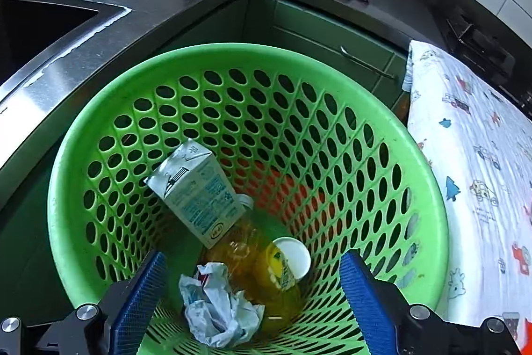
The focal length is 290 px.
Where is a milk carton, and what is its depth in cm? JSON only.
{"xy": [197, 204], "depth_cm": 27.8}
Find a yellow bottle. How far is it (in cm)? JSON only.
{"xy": [270, 274], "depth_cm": 29.1}
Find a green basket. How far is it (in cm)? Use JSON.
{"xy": [415, 167], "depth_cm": 20.6}
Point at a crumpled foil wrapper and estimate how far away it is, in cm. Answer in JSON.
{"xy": [221, 312], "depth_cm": 23.0}
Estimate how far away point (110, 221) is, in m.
0.201
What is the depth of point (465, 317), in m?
0.154
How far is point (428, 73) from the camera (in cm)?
35.8
